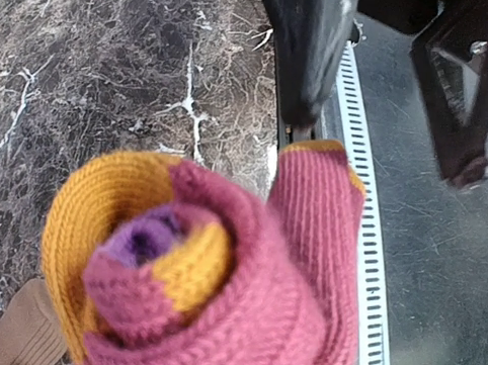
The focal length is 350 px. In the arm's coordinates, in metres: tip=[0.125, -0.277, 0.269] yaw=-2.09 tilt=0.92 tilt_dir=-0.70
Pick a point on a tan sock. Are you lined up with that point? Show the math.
Tan sock: pixel (25, 341)
Spot straight below the gripper: (261, 329)
Offset right in the picture ≈ -0.181 m
Offset up in the picture ≈ -0.048 m
Picture right, in the arm's axes = (cos(yaw), sin(yaw)) = (cos(-2.09), sin(-2.09)) = (-0.496, -0.868)
Picture up, in the arm's axes = (-sin(yaw), cos(yaw)) = (0.868, -0.496)
Move = offset right · picture right + offset up · picture up = -0.181 · (-0.496, -0.868) + (-0.048) · (0.868, -0.496) = (0.048, 0.181) m
Goal = tip + move = (0.125, -0.277) + (0.048, 0.181) = (0.173, -0.096) m
Distance to move = √(0.048² + 0.181²) = 0.187 m
Lined up (within 0.02 m)? 0.187 ≥ 0.02, so no
